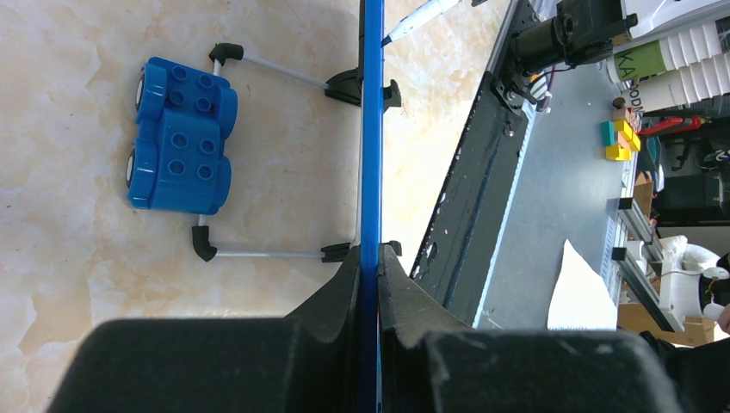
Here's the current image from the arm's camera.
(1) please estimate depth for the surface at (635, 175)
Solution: 91.6 cm.
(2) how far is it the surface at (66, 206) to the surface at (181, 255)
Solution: 6.9 cm.
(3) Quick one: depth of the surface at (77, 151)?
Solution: 21.6 cm.
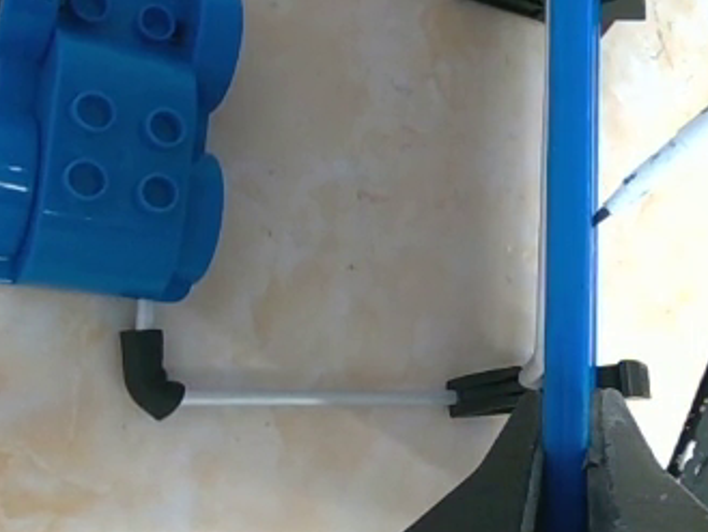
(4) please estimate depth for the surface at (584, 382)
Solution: 11.5 cm.
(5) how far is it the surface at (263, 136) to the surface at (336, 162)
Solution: 2.4 cm.
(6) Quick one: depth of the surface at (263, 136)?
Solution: 29.5 cm.
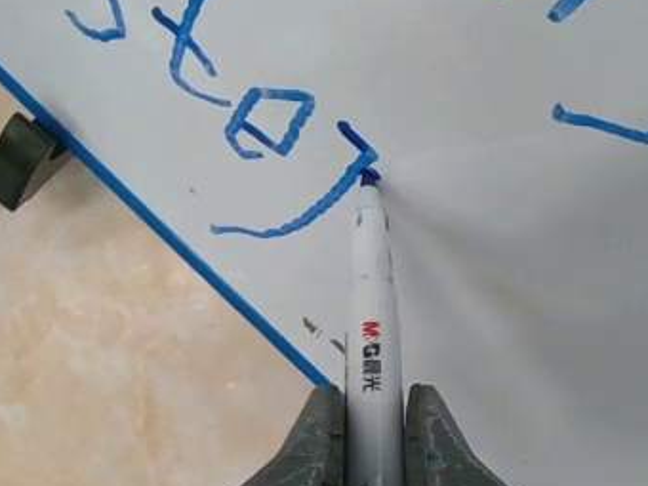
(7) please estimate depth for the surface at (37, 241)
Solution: 27.8 cm.
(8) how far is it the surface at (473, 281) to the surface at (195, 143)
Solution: 8.0 cm.
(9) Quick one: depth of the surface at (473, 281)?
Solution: 17.9 cm.
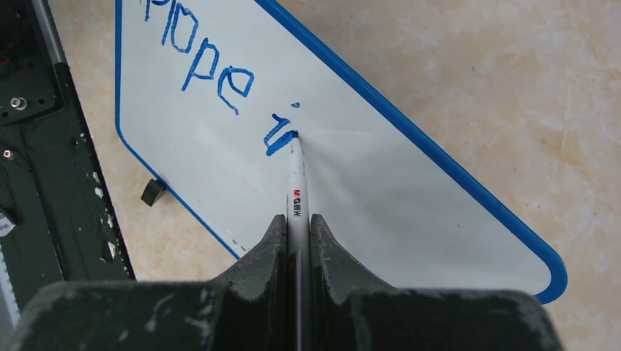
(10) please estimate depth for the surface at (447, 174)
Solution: 14.8 cm.
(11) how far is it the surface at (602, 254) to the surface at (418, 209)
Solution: 27.9 cm.
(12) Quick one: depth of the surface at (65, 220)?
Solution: 32.6 cm.
